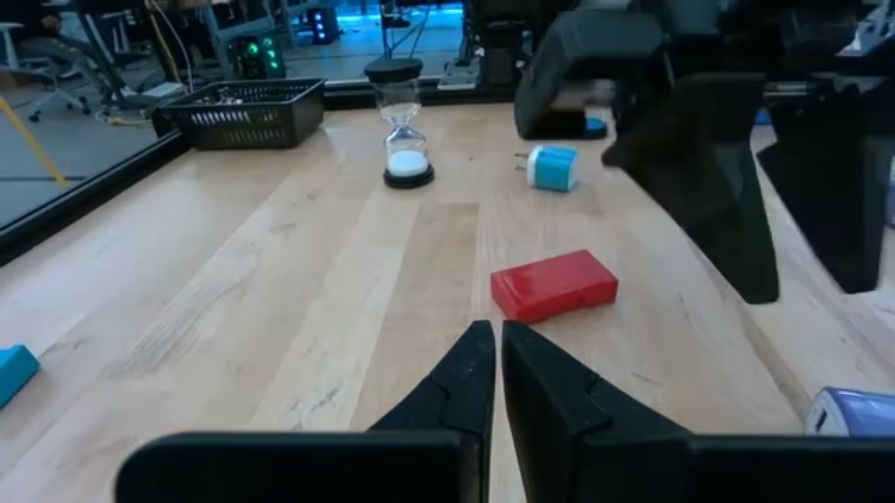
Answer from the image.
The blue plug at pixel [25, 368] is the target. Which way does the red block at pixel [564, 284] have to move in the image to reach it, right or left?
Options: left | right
left

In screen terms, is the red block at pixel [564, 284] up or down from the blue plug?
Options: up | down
up

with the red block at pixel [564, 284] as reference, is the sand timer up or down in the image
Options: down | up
up

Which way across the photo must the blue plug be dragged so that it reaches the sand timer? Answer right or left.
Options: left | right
right

